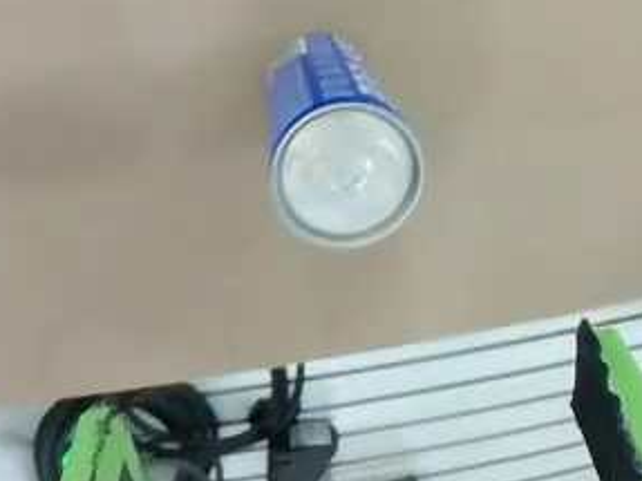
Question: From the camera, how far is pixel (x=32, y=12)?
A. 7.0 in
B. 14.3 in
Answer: B. 14.3 in

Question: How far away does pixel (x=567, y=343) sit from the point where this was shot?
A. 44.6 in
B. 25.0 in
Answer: B. 25.0 in

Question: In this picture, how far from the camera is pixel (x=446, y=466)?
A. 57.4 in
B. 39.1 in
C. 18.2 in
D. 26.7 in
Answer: D. 26.7 in

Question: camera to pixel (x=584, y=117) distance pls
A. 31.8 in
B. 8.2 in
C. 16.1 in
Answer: C. 16.1 in

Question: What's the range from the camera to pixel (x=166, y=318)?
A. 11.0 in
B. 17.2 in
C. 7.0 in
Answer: B. 17.2 in

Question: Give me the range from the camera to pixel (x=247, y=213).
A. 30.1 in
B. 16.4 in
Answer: B. 16.4 in

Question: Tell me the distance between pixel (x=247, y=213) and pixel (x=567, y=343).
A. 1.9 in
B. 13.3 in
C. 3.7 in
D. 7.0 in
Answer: B. 13.3 in

